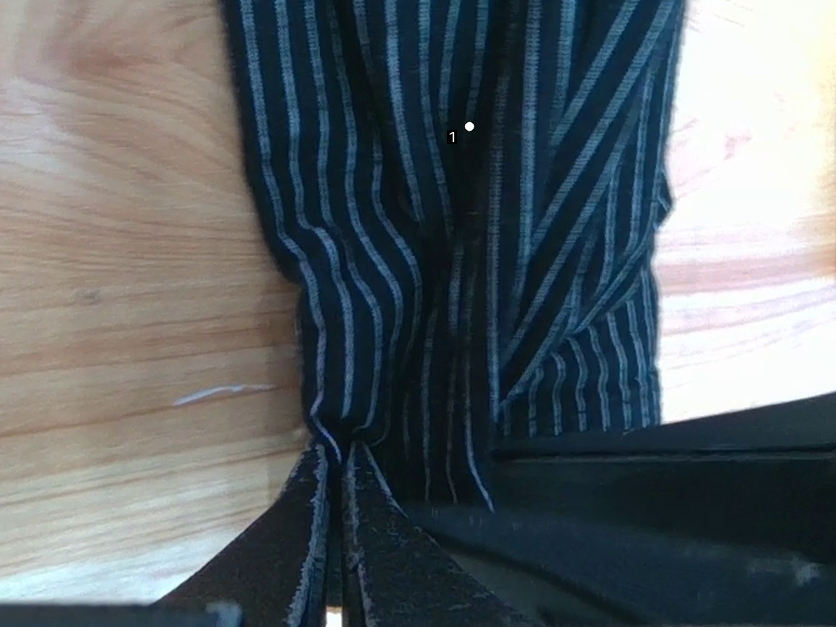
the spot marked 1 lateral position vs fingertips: Right 0.9 inches.
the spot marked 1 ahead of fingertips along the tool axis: 1.7 inches.
